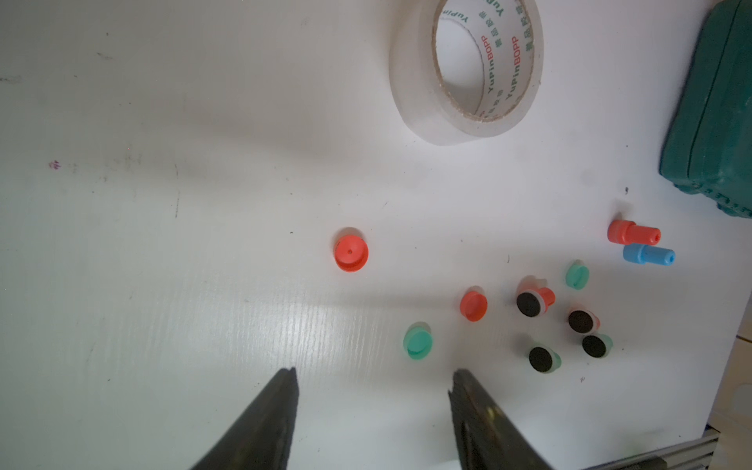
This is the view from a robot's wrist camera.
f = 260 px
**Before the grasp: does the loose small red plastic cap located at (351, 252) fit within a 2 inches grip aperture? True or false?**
true

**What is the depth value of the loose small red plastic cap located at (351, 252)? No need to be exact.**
roughly 20 centimeters

